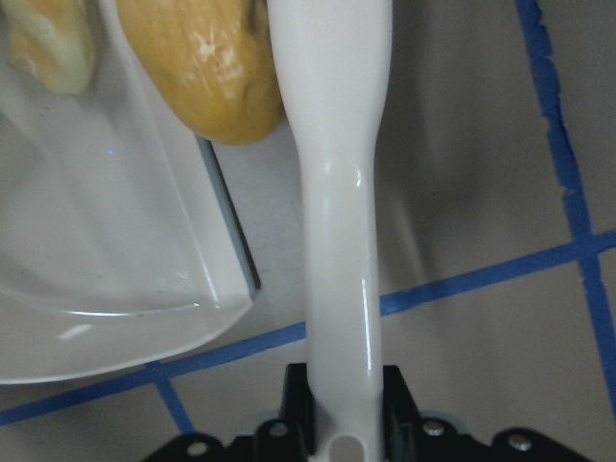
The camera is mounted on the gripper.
Tell me which of the point at [301, 60] and the point at [567, 204] is more distant from the lens. That would be the point at [567, 204].
Along the optical axis, what's the offset from the brush handle at [337, 242] to the point at [474, 292]? It's 9.1 cm farther away.
The point at [53, 423] closer than the point at [280, 446]? no
